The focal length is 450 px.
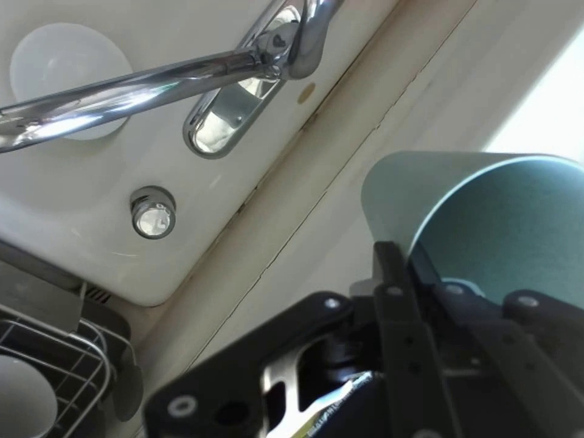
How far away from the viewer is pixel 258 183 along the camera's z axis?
1.719 feet

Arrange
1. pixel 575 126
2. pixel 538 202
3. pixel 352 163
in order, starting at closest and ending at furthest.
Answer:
pixel 538 202, pixel 575 126, pixel 352 163

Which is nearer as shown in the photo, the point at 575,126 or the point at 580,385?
the point at 580,385

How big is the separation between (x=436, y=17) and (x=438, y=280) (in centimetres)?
40.9

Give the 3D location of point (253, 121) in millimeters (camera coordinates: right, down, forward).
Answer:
(-41, -107, 492)

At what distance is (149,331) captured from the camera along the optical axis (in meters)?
0.545

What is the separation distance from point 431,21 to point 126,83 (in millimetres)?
313

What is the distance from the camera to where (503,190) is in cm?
20.5

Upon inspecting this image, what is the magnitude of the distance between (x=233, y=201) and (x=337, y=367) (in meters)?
0.409

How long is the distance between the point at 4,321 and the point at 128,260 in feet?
0.406

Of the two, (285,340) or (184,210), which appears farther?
(184,210)

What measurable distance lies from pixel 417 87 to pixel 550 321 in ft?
1.219

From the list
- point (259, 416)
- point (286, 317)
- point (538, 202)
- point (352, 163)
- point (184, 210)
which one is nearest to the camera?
point (259, 416)

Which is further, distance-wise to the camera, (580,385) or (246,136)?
(246,136)

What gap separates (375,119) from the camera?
18.00 inches

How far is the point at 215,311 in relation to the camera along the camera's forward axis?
489mm

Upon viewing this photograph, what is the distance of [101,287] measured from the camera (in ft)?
1.657

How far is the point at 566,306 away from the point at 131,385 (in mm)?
427

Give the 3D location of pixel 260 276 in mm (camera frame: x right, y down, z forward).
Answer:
(-33, 61, 472)

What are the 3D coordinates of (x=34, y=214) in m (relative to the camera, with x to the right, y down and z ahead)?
(-0.256, -0.005, 0.463)

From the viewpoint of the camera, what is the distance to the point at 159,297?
1.735 ft

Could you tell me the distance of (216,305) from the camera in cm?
49.1

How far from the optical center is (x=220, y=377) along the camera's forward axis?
9.4 cm
